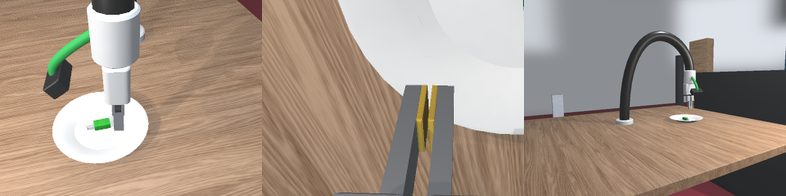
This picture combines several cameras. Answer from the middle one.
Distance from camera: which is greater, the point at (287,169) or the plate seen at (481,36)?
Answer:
the point at (287,169)
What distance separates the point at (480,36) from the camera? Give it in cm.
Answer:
~14.9 centimeters
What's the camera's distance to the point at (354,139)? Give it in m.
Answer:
~0.219 meters
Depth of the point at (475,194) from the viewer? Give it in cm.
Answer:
~23.7 centimeters
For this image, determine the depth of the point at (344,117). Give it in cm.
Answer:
~20.8 centimeters
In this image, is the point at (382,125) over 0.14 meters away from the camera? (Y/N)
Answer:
Y
